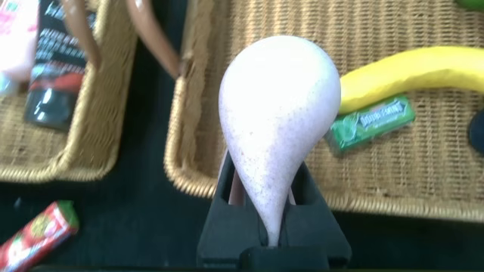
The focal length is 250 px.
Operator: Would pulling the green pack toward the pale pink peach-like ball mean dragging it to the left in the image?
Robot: Yes.
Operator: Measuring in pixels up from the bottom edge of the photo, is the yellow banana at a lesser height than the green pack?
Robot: No.
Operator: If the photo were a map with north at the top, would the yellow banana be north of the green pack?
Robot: Yes.
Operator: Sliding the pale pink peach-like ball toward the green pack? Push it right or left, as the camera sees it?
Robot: Right.
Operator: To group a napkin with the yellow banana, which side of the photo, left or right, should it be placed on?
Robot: Right.
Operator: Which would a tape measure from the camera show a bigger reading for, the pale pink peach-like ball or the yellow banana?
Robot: The yellow banana.
